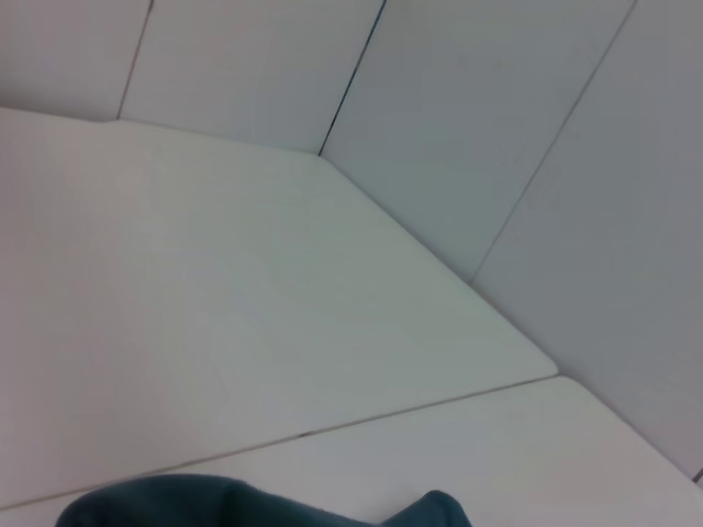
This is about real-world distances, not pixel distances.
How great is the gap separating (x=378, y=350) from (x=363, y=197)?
455 millimetres

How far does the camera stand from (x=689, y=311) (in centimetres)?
79.3

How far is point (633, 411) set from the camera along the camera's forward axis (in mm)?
839

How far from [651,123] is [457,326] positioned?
0.341m

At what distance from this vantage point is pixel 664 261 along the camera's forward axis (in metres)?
0.811

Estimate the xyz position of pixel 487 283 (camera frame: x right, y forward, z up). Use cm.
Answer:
(21.0, 98.3, -2.3)

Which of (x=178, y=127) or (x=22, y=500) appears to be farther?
(x=178, y=127)

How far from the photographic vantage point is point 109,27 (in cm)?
86.2

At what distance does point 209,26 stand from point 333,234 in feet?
1.109

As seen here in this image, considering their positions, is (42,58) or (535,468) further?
(42,58)

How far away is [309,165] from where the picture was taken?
114.6 centimetres

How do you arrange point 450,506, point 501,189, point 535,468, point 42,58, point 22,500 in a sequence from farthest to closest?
point 501,189 > point 42,58 > point 535,468 > point 450,506 > point 22,500

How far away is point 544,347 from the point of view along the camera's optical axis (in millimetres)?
920

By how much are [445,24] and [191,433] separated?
76.7cm

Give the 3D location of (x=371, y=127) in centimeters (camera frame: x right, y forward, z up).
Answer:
(4.7, 113.2, 23.7)

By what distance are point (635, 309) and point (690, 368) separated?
92 millimetres

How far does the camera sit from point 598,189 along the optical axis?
0.867 m

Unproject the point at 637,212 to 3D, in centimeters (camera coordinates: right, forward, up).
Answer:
(36.2, 83.3, 6.9)

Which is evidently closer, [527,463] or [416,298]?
[527,463]

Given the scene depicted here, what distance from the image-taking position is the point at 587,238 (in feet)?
2.878

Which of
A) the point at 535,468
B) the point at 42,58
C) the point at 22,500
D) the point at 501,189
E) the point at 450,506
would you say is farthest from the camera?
the point at 501,189

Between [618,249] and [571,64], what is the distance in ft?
0.832

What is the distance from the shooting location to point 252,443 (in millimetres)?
521
